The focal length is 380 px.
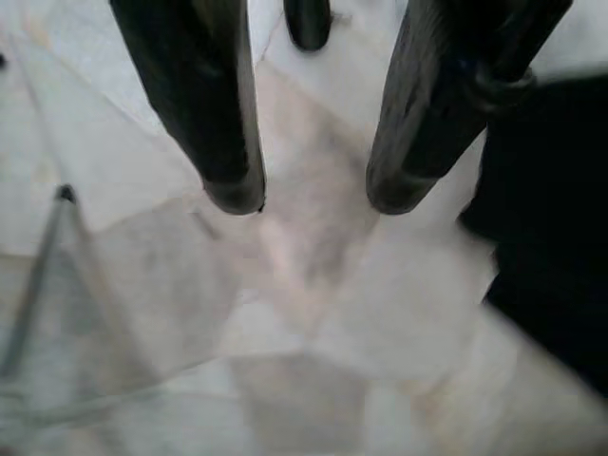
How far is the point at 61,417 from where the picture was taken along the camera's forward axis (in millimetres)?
821

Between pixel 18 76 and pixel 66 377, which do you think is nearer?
pixel 18 76

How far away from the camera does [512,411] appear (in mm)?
853

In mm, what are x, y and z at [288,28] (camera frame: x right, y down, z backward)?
(-24, -320, -591)

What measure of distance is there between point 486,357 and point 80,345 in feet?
2.86

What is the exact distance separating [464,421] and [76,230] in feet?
2.99

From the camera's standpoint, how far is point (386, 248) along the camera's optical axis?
2.332ft

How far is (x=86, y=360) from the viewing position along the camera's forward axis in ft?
2.60

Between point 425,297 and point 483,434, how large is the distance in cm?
38.8

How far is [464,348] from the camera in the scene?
817 mm

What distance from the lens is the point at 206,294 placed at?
2.359 feet

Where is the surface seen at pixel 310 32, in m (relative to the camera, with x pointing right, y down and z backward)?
(0.010, -0.303, -0.571)

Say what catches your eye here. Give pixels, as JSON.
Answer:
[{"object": "dark cloth", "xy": [552, 237]}]

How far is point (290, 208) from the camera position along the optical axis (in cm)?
67.4

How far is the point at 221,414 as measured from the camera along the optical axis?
816 millimetres

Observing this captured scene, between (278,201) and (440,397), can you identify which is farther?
(440,397)

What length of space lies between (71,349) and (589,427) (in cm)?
117.9
